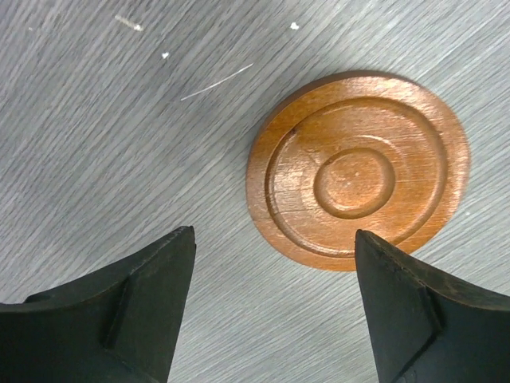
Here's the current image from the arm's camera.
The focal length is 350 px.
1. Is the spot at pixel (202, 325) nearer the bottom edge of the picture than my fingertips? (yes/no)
yes
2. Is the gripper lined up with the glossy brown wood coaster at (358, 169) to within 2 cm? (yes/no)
no
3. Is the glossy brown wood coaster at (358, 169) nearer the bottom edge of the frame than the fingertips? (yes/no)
no
